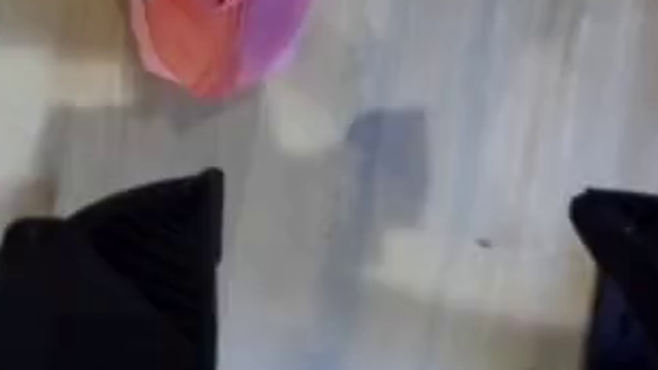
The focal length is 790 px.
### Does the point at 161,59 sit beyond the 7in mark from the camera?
Yes

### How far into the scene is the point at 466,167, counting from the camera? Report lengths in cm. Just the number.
42.5

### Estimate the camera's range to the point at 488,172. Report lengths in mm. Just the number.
429

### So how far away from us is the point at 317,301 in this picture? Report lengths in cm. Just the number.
41.6

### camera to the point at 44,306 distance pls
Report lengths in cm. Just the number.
13.3

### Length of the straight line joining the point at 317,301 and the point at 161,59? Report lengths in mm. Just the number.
151

